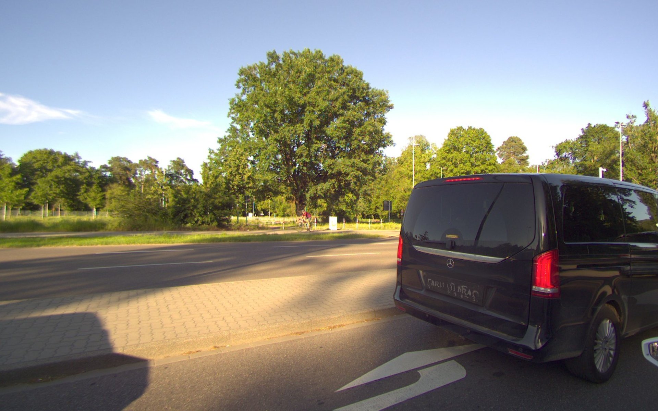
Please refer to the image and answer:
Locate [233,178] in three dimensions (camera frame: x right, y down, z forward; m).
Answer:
(-7.89, -2.31, 27.22)

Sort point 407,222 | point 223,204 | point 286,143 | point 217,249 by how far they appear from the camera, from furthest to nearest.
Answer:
point 286,143 > point 223,204 > point 217,249 > point 407,222

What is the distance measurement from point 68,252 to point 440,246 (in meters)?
11.5

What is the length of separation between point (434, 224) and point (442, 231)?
10 cm

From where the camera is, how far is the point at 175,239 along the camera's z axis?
1538 cm

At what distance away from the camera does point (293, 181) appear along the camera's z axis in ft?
141

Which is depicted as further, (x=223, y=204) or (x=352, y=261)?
(x=223, y=204)

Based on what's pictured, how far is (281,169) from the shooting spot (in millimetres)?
36131

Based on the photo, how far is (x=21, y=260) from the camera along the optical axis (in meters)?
8.43

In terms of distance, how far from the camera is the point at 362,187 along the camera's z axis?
3685cm

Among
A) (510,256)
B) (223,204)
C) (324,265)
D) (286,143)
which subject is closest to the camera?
(510,256)

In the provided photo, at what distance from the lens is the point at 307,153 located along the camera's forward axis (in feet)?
114

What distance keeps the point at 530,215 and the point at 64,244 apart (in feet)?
51.8

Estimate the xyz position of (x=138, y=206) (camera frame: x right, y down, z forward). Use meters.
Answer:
(-13.12, -0.09, 22.97)

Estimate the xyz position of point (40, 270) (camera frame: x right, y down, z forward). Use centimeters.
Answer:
(-623, 129, 721)

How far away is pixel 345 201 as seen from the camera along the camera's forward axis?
45.9m

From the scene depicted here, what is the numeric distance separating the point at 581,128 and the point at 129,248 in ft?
299

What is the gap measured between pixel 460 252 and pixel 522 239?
1.78 feet

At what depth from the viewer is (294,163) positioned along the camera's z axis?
4337 cm

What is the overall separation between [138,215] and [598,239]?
81.8 feet

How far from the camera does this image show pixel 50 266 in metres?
7.83

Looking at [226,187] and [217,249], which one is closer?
[217,249]

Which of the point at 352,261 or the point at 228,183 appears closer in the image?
the point at 352,261
